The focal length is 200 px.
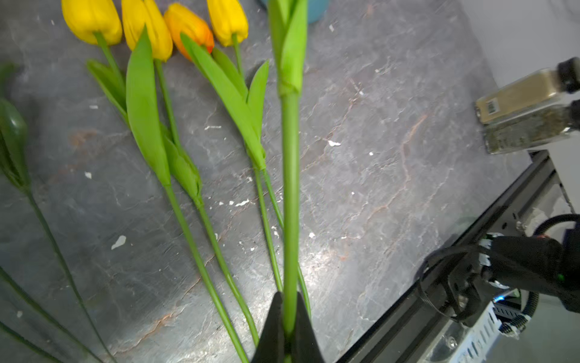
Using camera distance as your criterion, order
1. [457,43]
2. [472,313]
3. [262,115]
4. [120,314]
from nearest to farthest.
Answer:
1. [120,314]
2. [262,115]
3. [472,313]
4. [457,43]

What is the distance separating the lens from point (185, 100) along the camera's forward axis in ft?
0.631

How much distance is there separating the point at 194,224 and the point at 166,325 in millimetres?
75

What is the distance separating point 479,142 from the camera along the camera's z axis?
346mm

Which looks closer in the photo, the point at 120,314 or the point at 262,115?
the point at 120,314

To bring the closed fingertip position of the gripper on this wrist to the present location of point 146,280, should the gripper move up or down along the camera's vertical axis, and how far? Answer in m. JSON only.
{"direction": "down", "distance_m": 0.021}

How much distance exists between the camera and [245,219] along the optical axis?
0.194m

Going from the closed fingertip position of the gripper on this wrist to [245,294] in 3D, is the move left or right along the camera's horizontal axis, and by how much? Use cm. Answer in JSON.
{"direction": "left", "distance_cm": 3.9}

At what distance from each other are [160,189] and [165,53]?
111 mm

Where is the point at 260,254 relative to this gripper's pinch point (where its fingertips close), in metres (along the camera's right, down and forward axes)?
(-0.026, 0.013, 0.098)

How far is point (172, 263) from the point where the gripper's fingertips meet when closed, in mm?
121

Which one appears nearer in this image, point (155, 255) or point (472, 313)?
point (155, 255)

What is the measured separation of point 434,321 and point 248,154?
0.292 m

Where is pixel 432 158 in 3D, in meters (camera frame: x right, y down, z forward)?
(0.212, -0.034, 0.298)

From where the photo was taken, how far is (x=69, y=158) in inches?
6.15

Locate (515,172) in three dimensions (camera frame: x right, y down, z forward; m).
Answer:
(0.416, -0.019, 0.370)

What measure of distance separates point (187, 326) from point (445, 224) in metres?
0.332

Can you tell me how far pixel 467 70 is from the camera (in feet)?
1.208

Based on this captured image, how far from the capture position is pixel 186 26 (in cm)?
17.4

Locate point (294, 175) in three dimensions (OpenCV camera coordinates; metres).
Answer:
(0.002, -0.002, 0.059)

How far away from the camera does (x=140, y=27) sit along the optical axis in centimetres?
16.3

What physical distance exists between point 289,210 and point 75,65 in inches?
9.00

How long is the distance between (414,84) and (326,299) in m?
0.315

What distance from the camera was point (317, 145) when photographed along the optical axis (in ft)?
0.768

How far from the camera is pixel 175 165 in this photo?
170mm

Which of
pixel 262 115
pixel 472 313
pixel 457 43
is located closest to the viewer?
pixel 262 115
